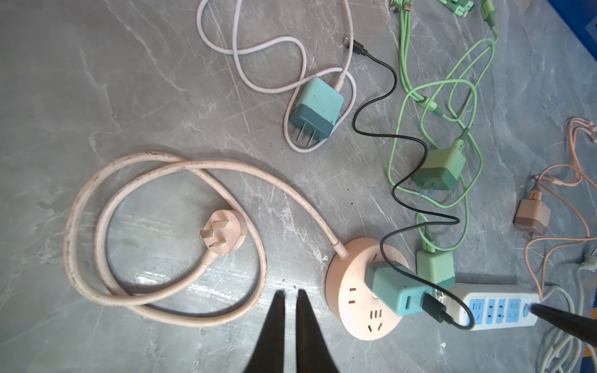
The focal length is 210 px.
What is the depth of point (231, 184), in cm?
20.6
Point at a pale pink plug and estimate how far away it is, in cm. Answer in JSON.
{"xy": [532, 216], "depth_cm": 34.1}
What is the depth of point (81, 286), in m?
0.152
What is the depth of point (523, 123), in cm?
36.1
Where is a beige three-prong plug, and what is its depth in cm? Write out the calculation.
Position in the image: (223, 231)
Edges: (212, 251), (237, 212)
Size in pixels = √((237 − 212)² + (251 − 212)²) = 46 px
Physical size ≈ 3.8 cm
Depth = focal length × physical size / size in pixels = 210 × 3.8 / 46 = 17.3 cm
